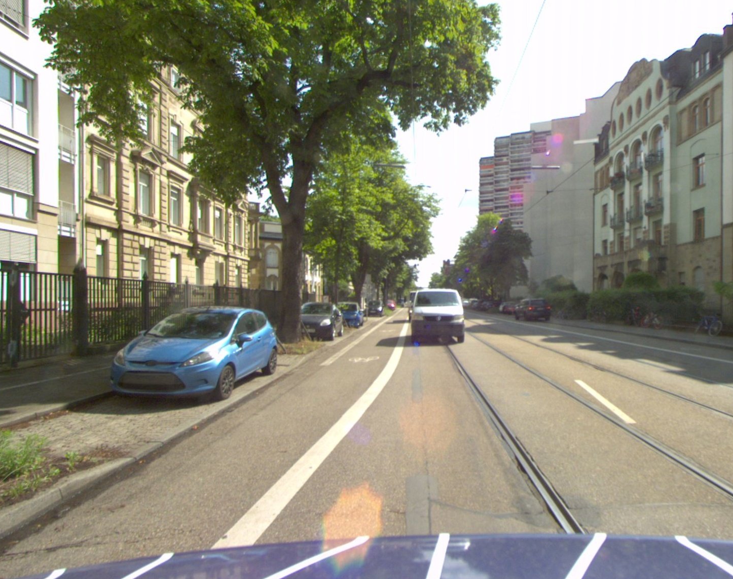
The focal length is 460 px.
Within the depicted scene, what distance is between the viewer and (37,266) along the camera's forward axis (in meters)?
19.4

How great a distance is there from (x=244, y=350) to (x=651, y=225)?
3357cm

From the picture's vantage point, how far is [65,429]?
22.2 feet

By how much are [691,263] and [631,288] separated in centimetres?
560

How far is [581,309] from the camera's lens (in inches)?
1281

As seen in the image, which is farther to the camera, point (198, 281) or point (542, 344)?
point (198, 281)

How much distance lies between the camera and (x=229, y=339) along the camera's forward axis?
844cm

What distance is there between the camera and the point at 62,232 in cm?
2064

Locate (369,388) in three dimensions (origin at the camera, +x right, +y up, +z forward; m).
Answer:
(0.16, -1.87, 8.76)

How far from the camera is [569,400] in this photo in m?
6.95

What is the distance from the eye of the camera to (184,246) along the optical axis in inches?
1186

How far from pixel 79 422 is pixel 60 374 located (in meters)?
4.03

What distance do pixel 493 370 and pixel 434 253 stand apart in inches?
1965

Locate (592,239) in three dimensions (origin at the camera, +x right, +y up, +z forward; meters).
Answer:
(25.91, 5.72, 48.99)

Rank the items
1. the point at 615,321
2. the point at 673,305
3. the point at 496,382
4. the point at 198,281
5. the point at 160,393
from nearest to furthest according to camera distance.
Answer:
the point at 160,393
the point at 496,382
the point at 673,305
the point at 615,321
the point at 198,281

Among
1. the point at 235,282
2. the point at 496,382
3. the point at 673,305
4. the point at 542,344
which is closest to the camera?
the point at 496,382

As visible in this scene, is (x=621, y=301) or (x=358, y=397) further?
(x=621, y=301)

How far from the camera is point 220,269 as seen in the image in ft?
119

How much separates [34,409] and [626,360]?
1222 cm

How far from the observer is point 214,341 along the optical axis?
8.55 meters

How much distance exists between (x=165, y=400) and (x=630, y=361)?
10.6 meters

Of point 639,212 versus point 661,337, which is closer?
point 661,337

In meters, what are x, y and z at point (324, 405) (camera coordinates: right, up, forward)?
(-0.60, -1.90, 7.67)
